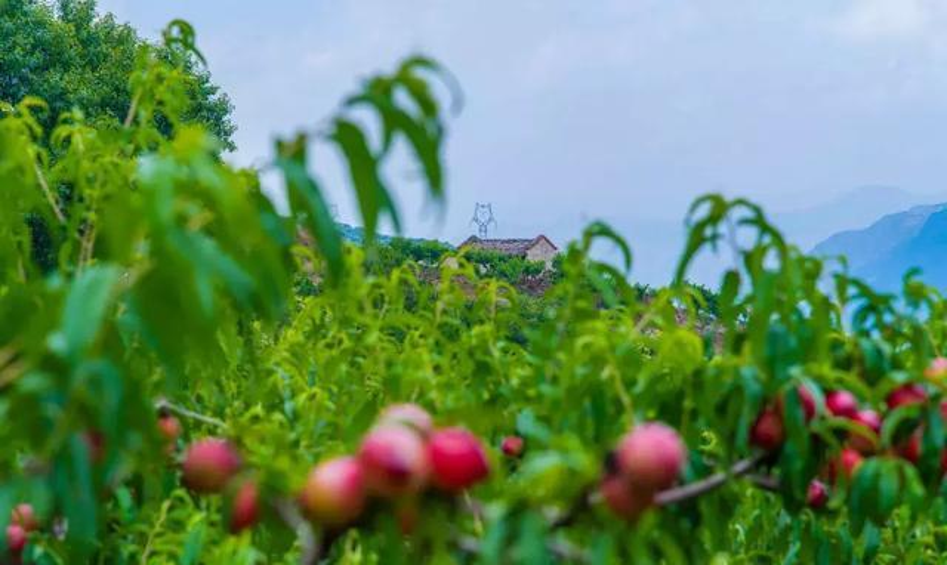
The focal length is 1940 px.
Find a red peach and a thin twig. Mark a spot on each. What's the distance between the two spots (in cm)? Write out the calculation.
Red peach: pixel (335, 491), depth: about 169.4 cm
Thin twig: pixel (706, 482), depth: about 187.6 cm
Gap across the image: about 34.6 cm
Depth gap = 187.6 - 169.4 = 18.2 cm
Distance = sqrt(gap across the image^2 + depth gap^2) = sqrt(34.6^2 + 18.2^2) = 39.1 cm
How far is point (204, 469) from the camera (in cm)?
187.3
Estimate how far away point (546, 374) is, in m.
2.13
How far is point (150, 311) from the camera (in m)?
1.60
